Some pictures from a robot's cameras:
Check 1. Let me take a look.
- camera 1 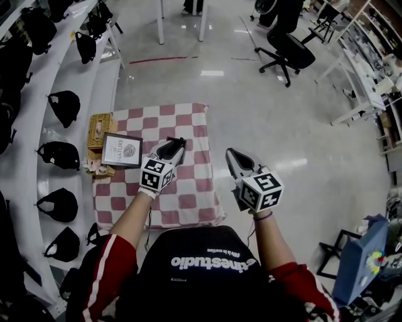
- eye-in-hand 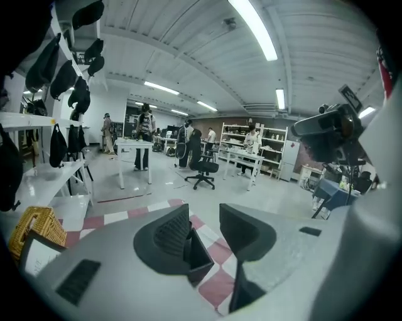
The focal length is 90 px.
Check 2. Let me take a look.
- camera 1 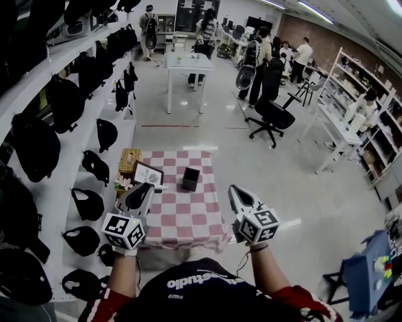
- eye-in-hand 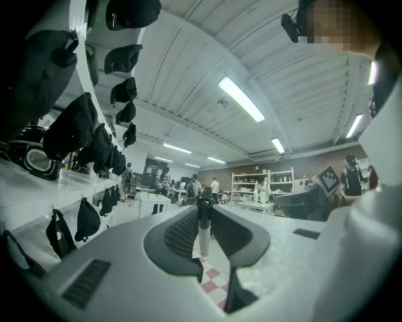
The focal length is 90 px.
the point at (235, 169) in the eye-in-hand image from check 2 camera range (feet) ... 17
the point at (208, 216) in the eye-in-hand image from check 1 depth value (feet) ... 4
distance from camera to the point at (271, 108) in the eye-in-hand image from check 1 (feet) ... 10
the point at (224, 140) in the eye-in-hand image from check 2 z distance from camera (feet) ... 11
